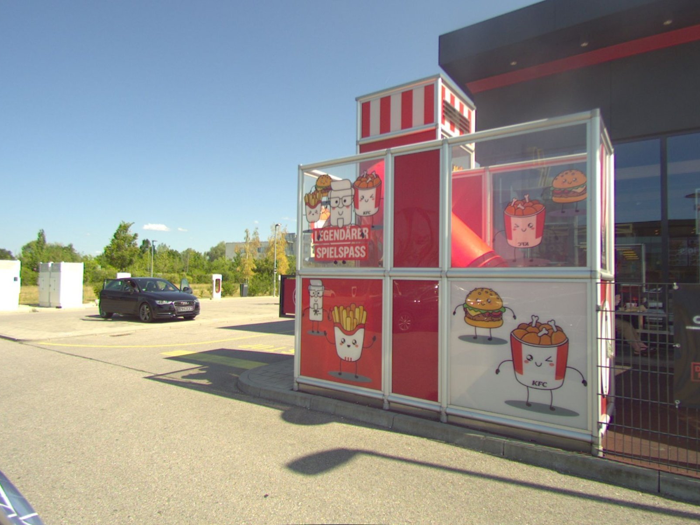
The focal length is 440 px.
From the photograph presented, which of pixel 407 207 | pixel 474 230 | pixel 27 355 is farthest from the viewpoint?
pixel 27 355

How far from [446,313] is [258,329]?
8.79m

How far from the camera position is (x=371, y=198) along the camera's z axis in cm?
451

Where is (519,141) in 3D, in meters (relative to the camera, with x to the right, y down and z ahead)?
(1.48, -1.02, 3.84)

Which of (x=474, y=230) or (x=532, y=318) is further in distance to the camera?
(x=474, y=230)

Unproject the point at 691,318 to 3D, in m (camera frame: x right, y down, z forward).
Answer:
(2.24, 0.36, 2.92)

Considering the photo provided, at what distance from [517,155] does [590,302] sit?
1527 millimetres

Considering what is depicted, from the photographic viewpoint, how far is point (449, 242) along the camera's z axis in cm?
393

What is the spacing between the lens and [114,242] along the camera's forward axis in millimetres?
34737

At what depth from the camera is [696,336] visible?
2908mm

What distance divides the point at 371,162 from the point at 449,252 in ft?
5.56

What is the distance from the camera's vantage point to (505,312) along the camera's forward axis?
3.65 metres

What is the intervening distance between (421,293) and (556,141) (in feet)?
5.50

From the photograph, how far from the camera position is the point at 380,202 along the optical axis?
176 inches

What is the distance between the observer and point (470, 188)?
3981 millimetres

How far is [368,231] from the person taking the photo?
178 inches

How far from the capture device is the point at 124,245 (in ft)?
116

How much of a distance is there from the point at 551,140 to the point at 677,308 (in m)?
1.51

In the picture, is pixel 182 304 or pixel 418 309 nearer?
pixel 418 309

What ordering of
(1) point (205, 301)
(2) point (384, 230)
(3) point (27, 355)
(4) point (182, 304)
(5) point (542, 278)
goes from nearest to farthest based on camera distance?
1. (5) point (542, 278)
2. (2) point (384, 230)
3. (3) point (27, 355)
4. (4) point (182, 304)
5. (1) point (205, 301)

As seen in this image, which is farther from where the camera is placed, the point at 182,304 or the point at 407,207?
the point at 182,304

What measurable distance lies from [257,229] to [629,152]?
62.6 m

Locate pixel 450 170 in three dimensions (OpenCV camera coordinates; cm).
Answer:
(91, -81, 396)
